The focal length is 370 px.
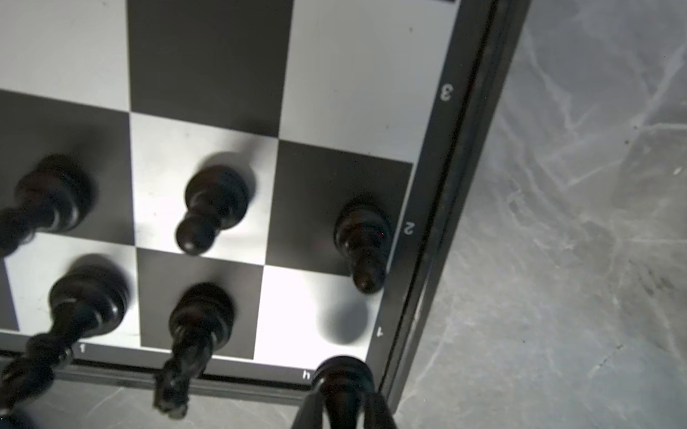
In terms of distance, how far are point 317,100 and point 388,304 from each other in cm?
6.1

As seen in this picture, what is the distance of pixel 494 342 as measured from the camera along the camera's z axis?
15.2 cm

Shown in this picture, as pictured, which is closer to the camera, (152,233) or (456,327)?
(152,233)

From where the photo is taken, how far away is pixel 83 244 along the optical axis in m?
0.10

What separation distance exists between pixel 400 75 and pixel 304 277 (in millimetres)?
59

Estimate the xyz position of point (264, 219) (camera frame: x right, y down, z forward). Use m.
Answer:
(-0.022, 0.001, 0.102)

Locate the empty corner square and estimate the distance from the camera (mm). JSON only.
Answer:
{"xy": [318, 315], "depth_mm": 117}

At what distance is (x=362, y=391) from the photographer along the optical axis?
9.8 centimetres

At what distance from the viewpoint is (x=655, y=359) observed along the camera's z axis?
0.520 feet

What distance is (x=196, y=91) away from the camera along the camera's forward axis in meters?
0.09

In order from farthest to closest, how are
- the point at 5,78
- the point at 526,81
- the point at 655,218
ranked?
the point at 655,218 > the point at 526,81 > the point at 5,78

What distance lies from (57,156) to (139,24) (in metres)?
0.04

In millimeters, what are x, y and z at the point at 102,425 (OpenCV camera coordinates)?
(-104, 85, 165)

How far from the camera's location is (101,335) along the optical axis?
0.358 feet

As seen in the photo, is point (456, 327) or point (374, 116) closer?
point (374, 116)

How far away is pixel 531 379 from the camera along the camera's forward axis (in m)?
0.16

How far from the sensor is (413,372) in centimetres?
15.7

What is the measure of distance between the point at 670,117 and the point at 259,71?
125 millimetres

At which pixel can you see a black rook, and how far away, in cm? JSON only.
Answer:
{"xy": [340, 373], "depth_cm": 10.0}
